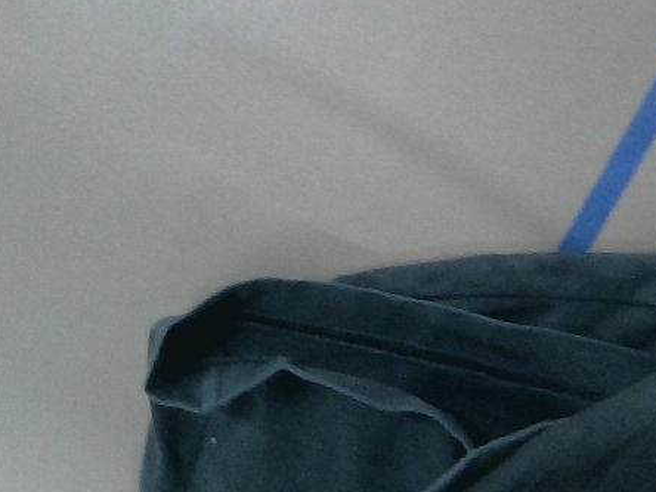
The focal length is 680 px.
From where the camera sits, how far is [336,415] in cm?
25.1

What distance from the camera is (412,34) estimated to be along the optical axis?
0.766 ft

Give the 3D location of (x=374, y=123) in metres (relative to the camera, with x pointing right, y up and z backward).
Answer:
(0.016, 0.043, -0.240)

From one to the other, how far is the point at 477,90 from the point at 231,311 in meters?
0.117

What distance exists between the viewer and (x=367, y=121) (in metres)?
0.240

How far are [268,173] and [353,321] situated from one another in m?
0.061

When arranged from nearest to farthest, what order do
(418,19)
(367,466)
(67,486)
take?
(418,19), (367,466), (67,486)

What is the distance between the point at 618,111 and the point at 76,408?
0.749 feet

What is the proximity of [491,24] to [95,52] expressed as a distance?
5.64 inches

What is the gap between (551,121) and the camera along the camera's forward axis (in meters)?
0.230

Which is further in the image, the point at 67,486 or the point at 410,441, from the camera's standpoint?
the point at 67,486

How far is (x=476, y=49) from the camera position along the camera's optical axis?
0.757 feet

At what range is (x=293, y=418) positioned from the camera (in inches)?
10.03

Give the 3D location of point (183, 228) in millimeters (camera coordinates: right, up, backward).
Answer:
(-53, 7, -254)

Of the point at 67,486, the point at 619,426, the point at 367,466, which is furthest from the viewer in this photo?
the point at 67,486

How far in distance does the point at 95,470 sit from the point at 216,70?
0.532ft

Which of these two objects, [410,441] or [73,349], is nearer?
[410,441]

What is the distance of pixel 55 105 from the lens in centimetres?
25.7

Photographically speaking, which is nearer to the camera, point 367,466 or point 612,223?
point 612,223

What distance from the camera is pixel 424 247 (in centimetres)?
24.2

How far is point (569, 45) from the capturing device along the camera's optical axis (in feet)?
0.740

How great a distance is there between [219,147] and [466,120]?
0.292 feet

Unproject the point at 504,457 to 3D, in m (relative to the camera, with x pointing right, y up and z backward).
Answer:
(0.054, -0.065, -0.211)
